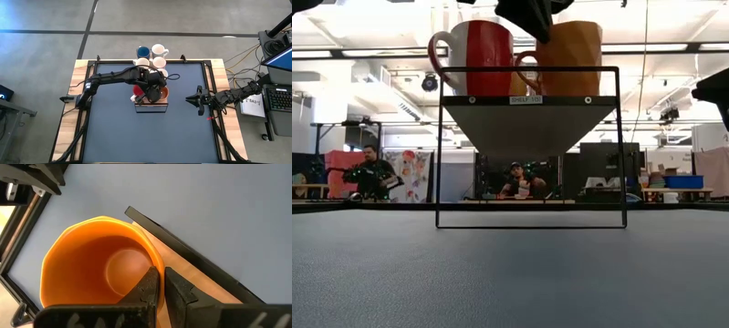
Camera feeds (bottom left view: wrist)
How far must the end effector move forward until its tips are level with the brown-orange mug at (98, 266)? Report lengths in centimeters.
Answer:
Estimated 3.4 cm.
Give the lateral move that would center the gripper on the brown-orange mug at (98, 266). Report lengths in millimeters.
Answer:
Something like 58 mm to the left.
